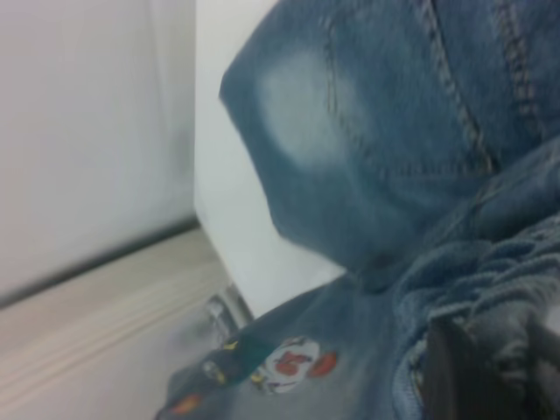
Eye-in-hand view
Q: closer to camera: point (x=24, y=367) or point (x=458, y=385)? Tell me briefly.
A: Point (x=458, y=385) is the nearer one.
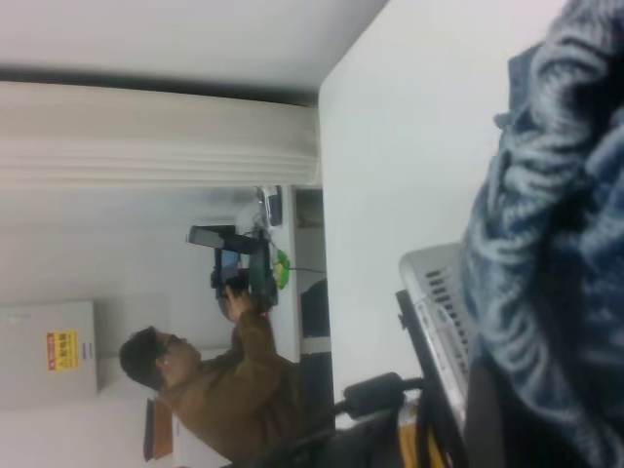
Q: closer to camera: point (x=219, y=437) or point (x=18, y=233)? Tell me briefly.
A: Point (x=219, y=437) is the nearer one.
